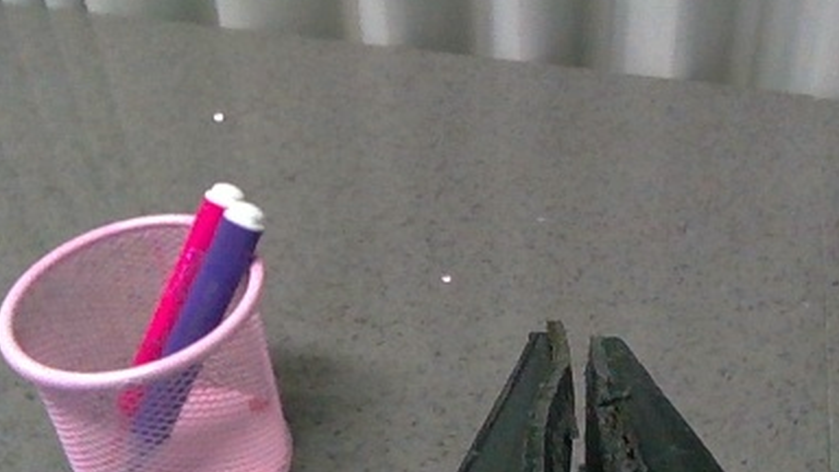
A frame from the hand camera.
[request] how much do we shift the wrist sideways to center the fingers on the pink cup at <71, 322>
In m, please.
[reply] The lateral move that lines the hand up with the pink cup at <71, 322> is 0.171 m to the left.
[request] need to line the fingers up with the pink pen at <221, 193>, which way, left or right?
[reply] In this image, the pink pen at <221, 193> sits on the gripper's left.
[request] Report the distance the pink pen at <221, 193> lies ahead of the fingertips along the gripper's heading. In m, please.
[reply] The remaining forward travel before the fingers are even with the pink pen at <221, 193> is 0.193 m.
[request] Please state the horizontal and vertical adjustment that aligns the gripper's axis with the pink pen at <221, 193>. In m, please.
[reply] Aligning the claw with the pink pen at <221, 193> in the gripper's frame takes 0.114 m to the left and 0.096 m down.
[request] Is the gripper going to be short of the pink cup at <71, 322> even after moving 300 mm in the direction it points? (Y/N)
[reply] N
